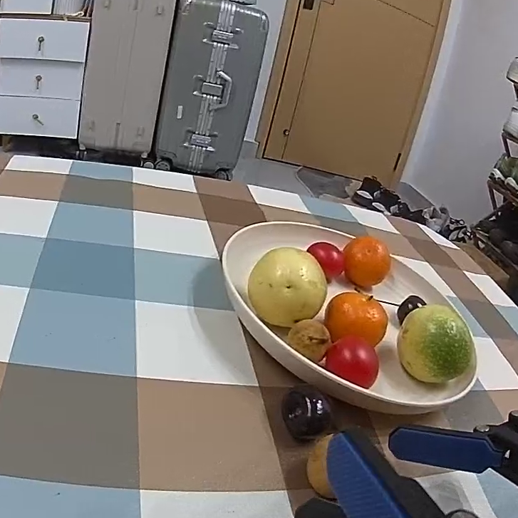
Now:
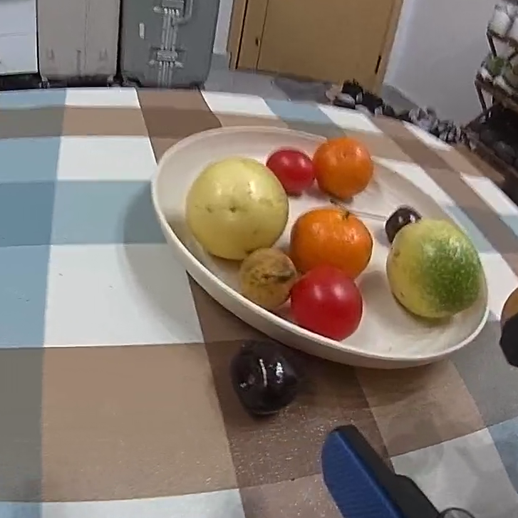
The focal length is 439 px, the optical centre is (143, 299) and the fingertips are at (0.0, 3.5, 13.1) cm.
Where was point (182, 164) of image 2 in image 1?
[244, 247]
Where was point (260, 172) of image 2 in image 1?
[309, 259]
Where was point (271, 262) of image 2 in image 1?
[314, 329]
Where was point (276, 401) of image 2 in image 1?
[315, 430]
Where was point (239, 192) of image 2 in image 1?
[294, 274]
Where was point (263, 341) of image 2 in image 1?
[304, 387]
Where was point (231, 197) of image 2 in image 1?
[288, 277]
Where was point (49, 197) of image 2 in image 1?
[129, 260]
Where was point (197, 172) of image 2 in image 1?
[259, 255]
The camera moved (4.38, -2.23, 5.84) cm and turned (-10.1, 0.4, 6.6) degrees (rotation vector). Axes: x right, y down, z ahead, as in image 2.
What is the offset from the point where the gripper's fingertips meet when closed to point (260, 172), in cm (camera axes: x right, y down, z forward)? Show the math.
Same point in image 1: (309, 259)
Lens distortion: too large to triangulate
Depth: about 22.5 cm
Right of the camera: about 6.3 cm
Down from the camera: about -6.9 cm
Offset = (right, down, depth) - fingertips = (6.3, -6.9, 22.5) - (0.0, 3.5, 13.1) = (6.3, -10.4, 9.4) cm
Would the fingertips close on that exact spot? no
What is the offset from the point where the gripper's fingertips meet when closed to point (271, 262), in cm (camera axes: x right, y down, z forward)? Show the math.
Same point in image 1: (314, 329)
Lens distortion: too large to triangulate
Depth: about 21.9 cm
Right of the camera: about 6.6 cm
Down from the camera: about -1.9 cm
Offset = (right, down, depth) - fingertips = (6.6, -1.9, 21.9) - (0.0, 3.5, 13.1) = (6.6, -5.4, 8.8) cm
Would the fingertips close on that exact spot? no
